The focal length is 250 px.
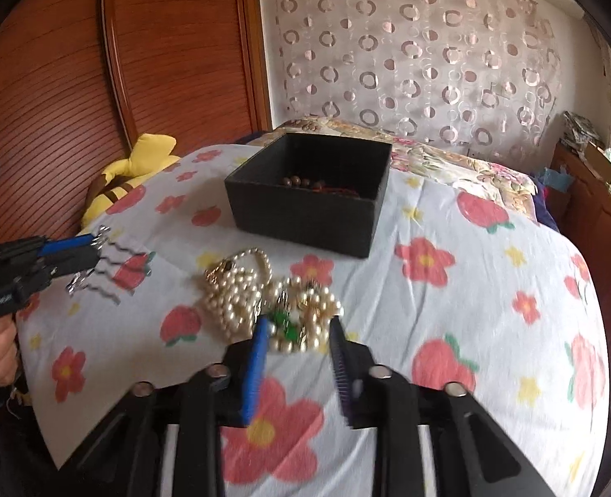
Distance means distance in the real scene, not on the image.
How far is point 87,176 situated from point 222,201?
70.9cm

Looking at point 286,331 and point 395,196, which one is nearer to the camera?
point 286,331

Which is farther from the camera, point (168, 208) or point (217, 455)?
point (168, 208)

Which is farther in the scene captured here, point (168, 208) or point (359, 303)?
point (168, 208)

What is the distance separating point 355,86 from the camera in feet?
5.527

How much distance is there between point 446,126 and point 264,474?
211.9cm

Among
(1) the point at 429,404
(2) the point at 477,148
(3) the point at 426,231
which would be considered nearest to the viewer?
(1) the point at 429,404

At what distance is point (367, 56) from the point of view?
146.6cm

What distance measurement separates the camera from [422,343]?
0.481 feet

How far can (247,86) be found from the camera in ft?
3.565

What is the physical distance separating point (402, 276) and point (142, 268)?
0.781 ft

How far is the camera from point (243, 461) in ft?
0.322

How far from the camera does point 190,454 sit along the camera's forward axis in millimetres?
39

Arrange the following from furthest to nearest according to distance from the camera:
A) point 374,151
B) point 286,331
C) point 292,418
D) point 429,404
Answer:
point 374,151, point 286,331, point 292,418, point 429,404

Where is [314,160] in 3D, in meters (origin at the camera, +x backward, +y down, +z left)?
(-0.288, -0.104, -0.011)

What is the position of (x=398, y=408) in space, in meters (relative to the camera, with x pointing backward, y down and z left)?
(-0.060, 0.046, -0.028)

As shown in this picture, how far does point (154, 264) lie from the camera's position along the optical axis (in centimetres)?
21.5

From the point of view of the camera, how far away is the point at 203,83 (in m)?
0.853

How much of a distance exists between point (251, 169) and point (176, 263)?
0.376 feet

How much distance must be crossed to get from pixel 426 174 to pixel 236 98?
94.4 centimetres

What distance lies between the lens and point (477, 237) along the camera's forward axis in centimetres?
21.9

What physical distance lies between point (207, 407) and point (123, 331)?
0.530 feet

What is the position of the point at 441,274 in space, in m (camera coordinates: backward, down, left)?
(-0.188, 0.021, -0.113)
